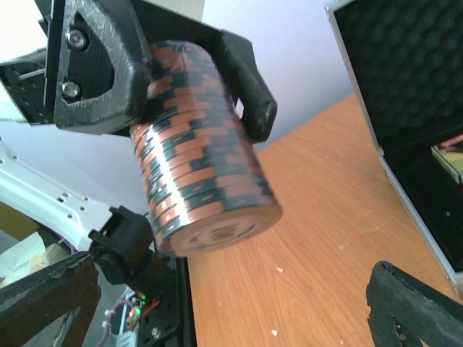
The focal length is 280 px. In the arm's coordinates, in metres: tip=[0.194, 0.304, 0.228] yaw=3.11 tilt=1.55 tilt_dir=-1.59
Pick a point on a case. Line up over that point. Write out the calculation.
Case: pixel (401, 46)
Going straight down, the gripper lands at: (235, 268)
Gap right in the picture ≈ 0.183 m
Gap up in the picture ≈ 0.280 m
Picture right, in the arm's axes = (cos(yaw), sin(yaw)) = (cos(3.11), sin(3.11)) = (-1.000, 0.032)
Picture up, in the arm's axes = (-sin(yaw), cos(yaw)) = (-0.032, -1.000)
Move = gap right · picture right + gap up · picture up = 0.183 · (-1.000, 0.032) + 0.280 · (-0.032, -1.000) = (-0.192, -0.274) m
Target = tip + move = (0.194, 0.304) + (-0.192, -0.274) = (0.002, 0.030) m
Length of the move = √((-0.192)² + (-0.274)²) = 0.335 m
Lined up to begin with (within 0.02 m)? 0.335 ≥ 0.02, so no
